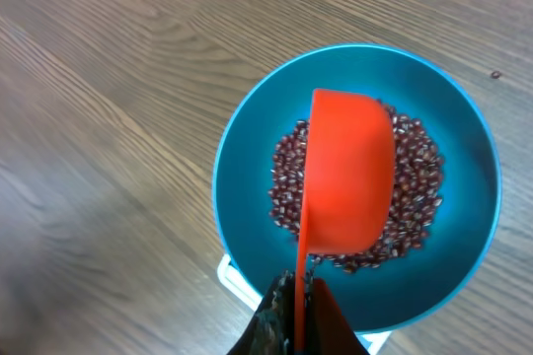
Estimate the camera's range to the scoop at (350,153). Use a full sentence.
From the viewpoint of this photo, the scoop is 9.8 centimeters away.
I'm trying to aim at the scoop — tell me the sideways and up/down shift. Use a full sentence.
In the plane at right angles to the fingers, the tool must move to align with the scoop by 1.3 centimeters right and 3.7 centimeters up.
How far must the end effector travel sideways and vertically to aim directly at the bowl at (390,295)? Use a full sentence.
To face the bowl head-on, the hand should translate 5.2 centimeters right and 8.0 centimeters down.
For this image, determine the depth of the bowl. Use a full sentence.
Seen from the camera, the bowl lies at a depth of 20.1 centimeters.
Along the approach direction, how far is the scale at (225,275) past the fingertips? Use a full sentence.
The gripper's remaining advance to be level with the scale is 16.0 centimeters.
